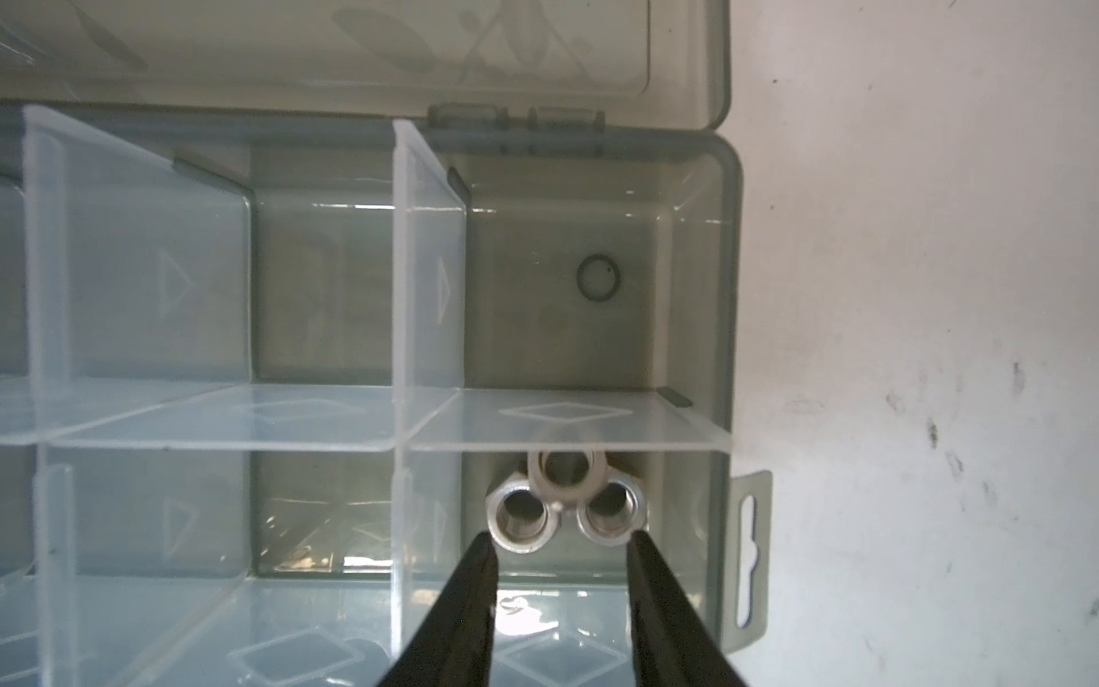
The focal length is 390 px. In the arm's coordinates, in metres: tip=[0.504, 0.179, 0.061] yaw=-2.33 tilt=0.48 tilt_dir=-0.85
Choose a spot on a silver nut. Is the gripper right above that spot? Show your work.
Silver nut: pixel (524, 523)
Where the gripper would land: (551, 510)
Gap right in the picture ≈ -0.009 m
Gap up in the picture ≈ -0.008 m
Picture right, in the arm's axes = (cos(yaw), sin(yaw)) = (cos(-2.33), sin(-2.33)) = (-0.688, -0.725)
Picture up, in the arm's axes = (-sin(yaw), cos(yaw)) = (0.725, -0.688)
Move = gap right · picture right + gap up · picture up = -0.009 · (-0.688, -0.725) + (-0.008) · (0.725, -0.688) = (0.000, 0.012) m
New position = tip + move = (0.504, 0.179) + (0.000, 0.012) = (0.504, 0.191) m
Length of the move = √(0.000² + 0.012²) = 0.012 m
Lined up (within 0.02 m)? 0.012 < 0.02, so yes
